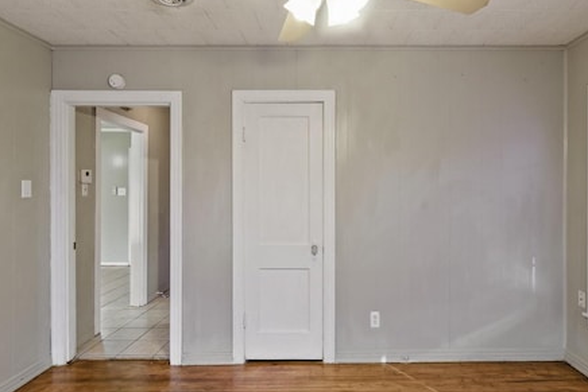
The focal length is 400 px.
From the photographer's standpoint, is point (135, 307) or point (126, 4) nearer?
point (126, 4)

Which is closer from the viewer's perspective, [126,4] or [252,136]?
[126,4]

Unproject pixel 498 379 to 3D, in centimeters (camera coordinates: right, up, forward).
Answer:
(143, -128, 271)

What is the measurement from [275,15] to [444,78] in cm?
135

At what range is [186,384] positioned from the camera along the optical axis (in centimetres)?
284

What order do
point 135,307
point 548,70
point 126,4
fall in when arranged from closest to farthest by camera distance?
1. point 126,4
2. point 548,70
3. point 135,307

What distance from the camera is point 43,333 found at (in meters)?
3.15

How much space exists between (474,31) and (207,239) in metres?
2.43

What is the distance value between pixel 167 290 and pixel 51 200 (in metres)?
2.55

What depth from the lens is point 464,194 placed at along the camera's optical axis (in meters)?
2.96

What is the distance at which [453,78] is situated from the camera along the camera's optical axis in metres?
2.95

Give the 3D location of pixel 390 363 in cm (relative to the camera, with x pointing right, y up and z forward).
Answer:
(74, -126, 301)

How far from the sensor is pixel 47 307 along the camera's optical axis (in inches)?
125

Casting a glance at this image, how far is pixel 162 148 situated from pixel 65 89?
2.02 m

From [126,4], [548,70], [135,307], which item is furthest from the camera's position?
[135,307]

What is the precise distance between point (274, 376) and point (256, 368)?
192mm

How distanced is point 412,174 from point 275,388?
1789mm

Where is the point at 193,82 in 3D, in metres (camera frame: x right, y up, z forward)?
(-0.75, 0.86, 3.12)

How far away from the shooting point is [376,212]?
3.02 meters

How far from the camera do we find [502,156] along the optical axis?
2930 millimetres

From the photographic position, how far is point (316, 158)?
3.06 meters

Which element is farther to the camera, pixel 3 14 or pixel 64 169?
pixel 64 169

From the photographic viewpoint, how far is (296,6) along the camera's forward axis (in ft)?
4.44
